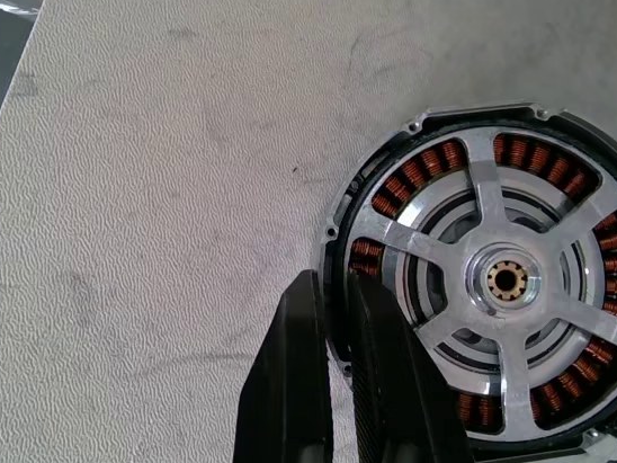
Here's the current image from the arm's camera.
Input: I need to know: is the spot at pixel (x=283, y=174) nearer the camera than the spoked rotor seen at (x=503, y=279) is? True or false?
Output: False.
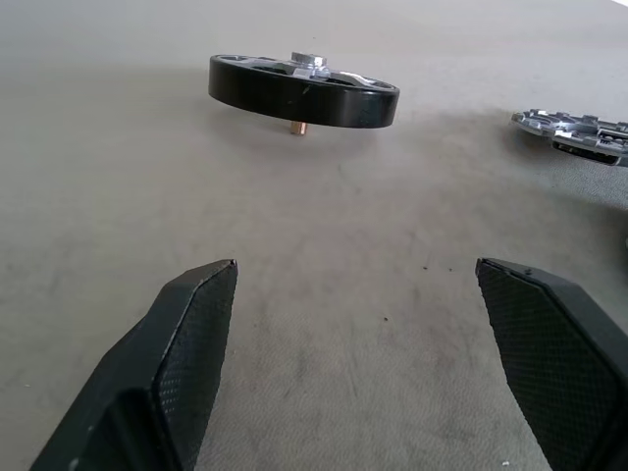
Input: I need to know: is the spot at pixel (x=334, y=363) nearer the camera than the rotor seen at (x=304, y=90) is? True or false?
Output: True.
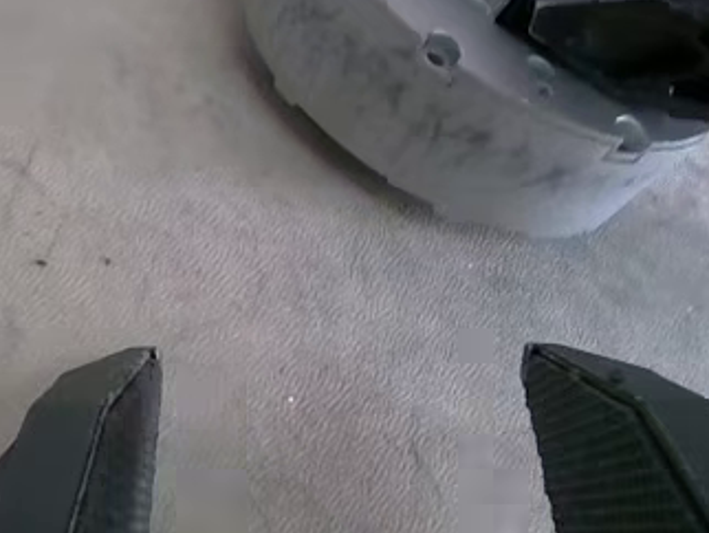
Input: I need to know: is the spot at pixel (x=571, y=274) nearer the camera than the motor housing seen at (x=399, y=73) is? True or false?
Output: False.
